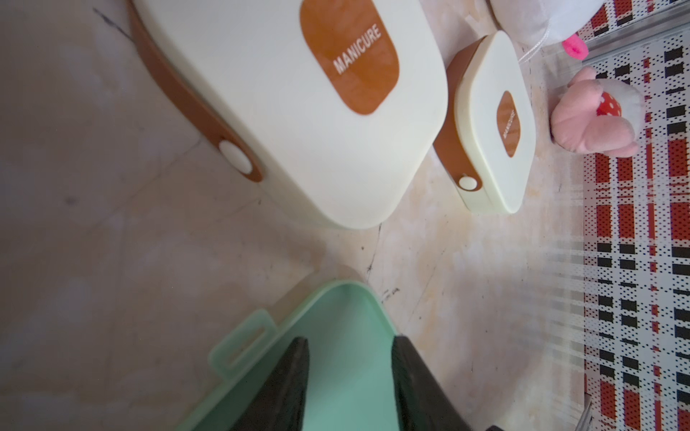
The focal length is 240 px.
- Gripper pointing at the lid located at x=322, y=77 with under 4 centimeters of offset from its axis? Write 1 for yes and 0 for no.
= 0
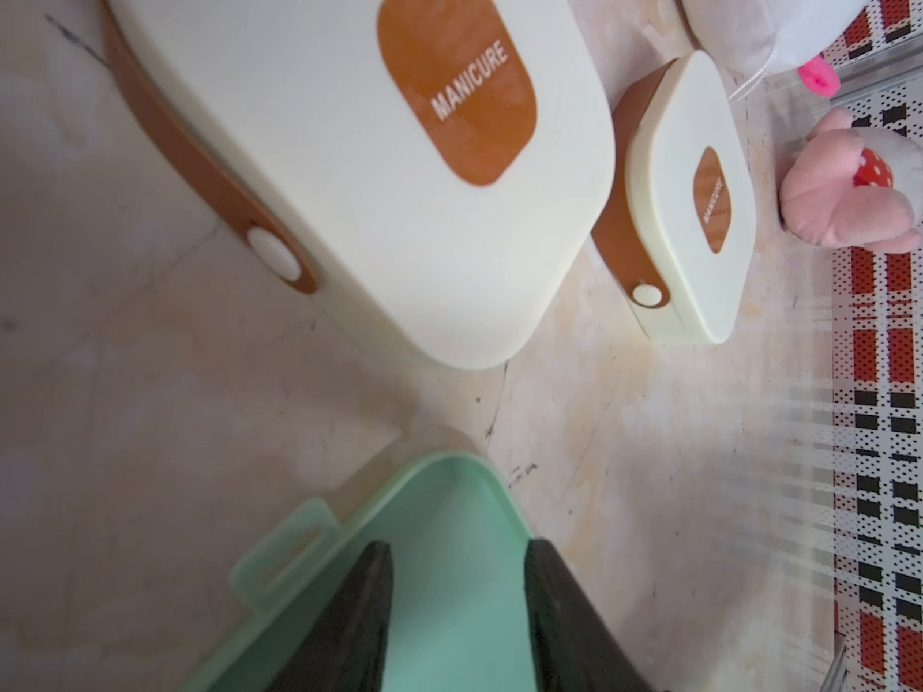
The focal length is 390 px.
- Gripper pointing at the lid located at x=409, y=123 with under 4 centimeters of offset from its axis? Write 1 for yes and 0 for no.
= 0
